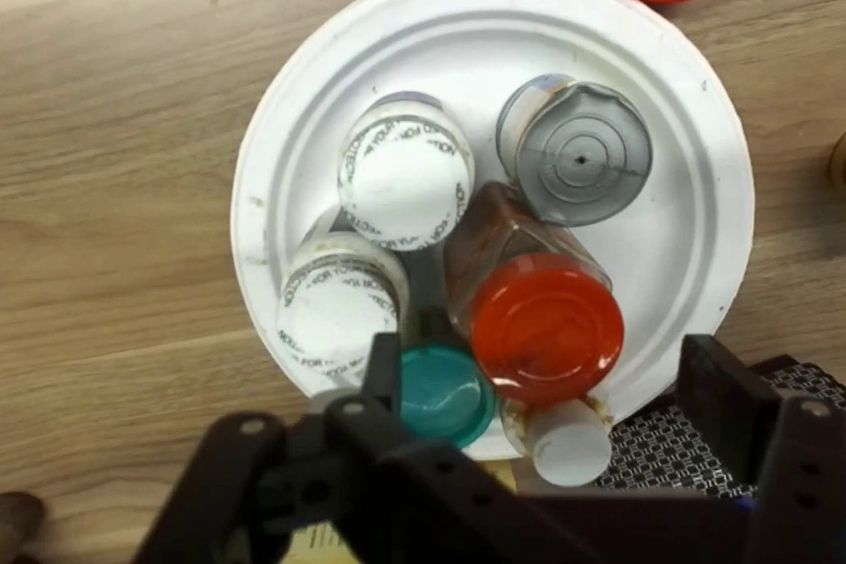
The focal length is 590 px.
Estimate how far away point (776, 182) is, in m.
0.26
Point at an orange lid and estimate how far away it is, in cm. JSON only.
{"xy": [546, 327], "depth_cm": 16.5}
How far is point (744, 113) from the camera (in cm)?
25.1
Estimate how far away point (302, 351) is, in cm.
19.3
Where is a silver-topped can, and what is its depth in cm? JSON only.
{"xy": [575, 140], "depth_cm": 19.1}
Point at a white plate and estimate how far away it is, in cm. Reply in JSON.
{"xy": [452, 42], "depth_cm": 23.0}
